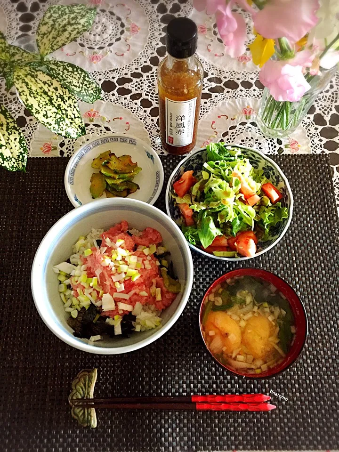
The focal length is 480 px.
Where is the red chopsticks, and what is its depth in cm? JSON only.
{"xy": [182, 403], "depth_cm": 51.3}
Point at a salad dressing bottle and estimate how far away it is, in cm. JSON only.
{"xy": [179, 87], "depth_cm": 55.0}
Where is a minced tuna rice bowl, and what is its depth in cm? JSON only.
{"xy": [116, 282], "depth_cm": 51.0}
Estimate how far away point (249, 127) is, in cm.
66.5
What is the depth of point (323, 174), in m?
0.625
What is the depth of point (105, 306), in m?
0.514
